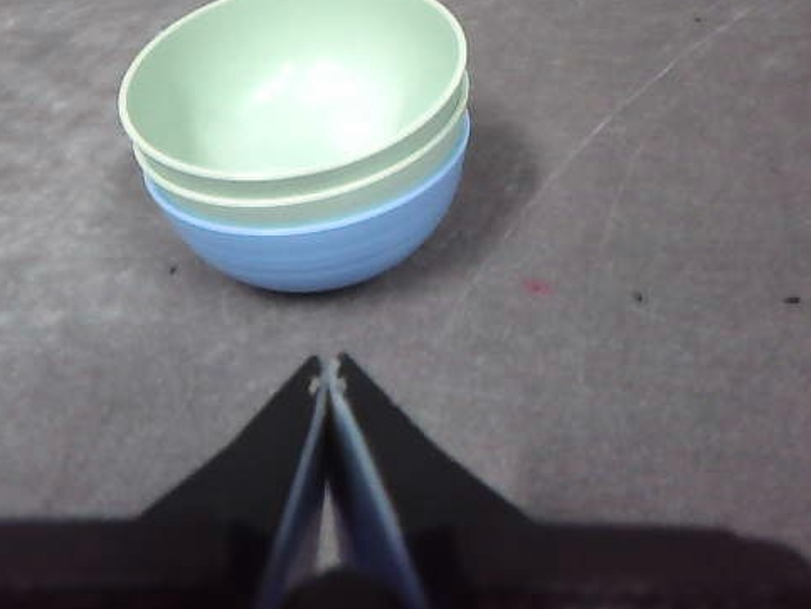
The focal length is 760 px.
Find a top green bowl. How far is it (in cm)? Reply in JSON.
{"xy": [291, 86], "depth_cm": 37.2}
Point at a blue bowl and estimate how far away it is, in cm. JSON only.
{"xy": [333, 254], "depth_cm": 27.7}
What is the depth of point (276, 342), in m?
0.301
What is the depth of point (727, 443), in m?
0.238
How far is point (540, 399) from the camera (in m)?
0.261
